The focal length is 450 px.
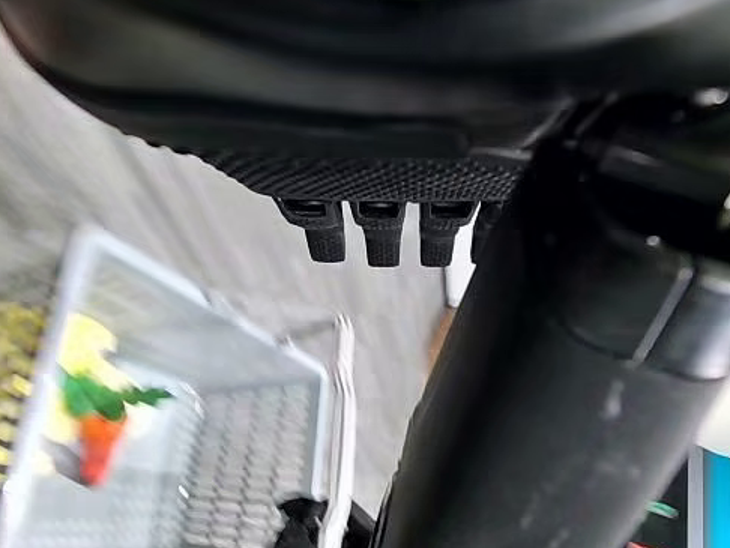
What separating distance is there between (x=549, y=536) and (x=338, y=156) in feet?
0.204

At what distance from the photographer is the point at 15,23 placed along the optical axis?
0.050 metres

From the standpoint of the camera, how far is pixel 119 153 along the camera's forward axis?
82.1cm

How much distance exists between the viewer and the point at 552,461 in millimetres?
57

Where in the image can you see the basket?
[138,470]

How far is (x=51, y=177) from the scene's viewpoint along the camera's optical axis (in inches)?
29.17

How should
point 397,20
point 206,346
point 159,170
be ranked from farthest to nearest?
point 159,170, point 206,346, point 397,20

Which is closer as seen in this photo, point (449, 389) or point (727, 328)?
point (727, 328)

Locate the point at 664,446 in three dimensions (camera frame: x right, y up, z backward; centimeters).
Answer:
(3.8, -2.2, -5.3)

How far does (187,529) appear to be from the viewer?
0.592m

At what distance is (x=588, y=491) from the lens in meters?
0.057

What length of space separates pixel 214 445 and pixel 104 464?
0.560ft

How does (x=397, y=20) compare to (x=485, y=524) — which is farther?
(x=485, y=524)

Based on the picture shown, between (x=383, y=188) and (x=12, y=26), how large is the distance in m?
0.053

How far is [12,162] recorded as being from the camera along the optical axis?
0.697 m

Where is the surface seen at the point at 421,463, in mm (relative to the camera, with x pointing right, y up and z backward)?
(9, -31, -71)

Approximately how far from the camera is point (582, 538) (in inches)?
2.37

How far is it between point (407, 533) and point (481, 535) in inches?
0.56
